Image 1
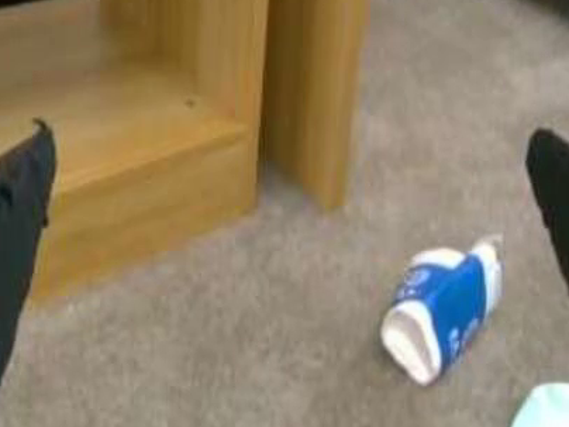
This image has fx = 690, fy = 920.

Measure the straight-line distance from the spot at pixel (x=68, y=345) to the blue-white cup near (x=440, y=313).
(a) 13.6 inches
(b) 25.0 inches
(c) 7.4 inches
(a)
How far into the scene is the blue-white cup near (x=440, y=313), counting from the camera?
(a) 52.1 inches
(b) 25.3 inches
(b)
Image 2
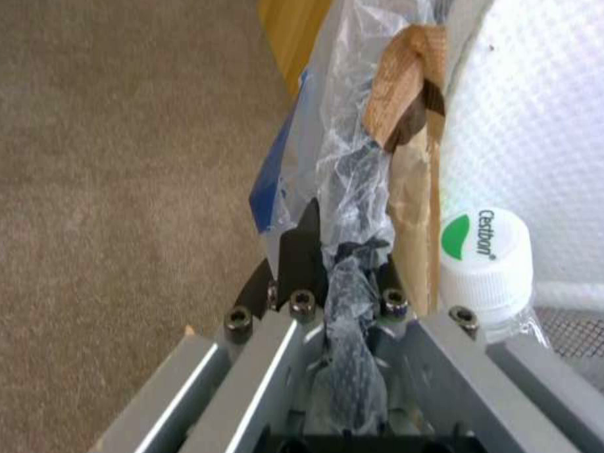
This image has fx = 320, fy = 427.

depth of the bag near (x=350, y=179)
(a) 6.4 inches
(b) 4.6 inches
(b)
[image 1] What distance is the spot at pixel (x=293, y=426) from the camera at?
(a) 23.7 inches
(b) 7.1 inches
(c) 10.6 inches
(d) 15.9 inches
(a)
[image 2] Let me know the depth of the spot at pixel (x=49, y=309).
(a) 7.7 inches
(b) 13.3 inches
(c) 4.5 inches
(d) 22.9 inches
(b)
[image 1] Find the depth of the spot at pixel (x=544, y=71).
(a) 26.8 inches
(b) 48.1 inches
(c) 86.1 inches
(b)
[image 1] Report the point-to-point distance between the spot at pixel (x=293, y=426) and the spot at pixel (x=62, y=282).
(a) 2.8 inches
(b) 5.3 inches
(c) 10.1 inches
(c)
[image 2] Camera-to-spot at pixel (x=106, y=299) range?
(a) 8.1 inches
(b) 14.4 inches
(b)
